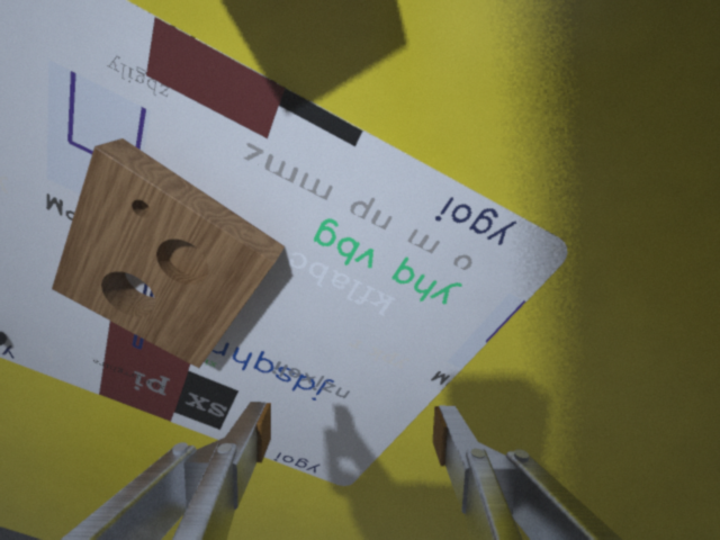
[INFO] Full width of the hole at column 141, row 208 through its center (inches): 0.4
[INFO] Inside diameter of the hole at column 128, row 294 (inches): 1.4
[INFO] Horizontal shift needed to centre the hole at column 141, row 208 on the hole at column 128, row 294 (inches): 2.5
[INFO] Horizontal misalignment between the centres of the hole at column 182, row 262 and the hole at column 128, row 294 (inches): 1.9
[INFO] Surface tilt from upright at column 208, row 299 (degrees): 90
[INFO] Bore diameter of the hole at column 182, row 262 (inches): 1.2
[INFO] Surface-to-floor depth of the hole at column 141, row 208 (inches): 0.3
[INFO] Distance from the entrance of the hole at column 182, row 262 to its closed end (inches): 0.4
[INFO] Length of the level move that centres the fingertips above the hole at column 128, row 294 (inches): 5.9
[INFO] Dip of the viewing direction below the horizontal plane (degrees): 59
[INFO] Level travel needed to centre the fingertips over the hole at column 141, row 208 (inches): 5.5
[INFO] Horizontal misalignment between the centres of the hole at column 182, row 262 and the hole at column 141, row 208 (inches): 1.4
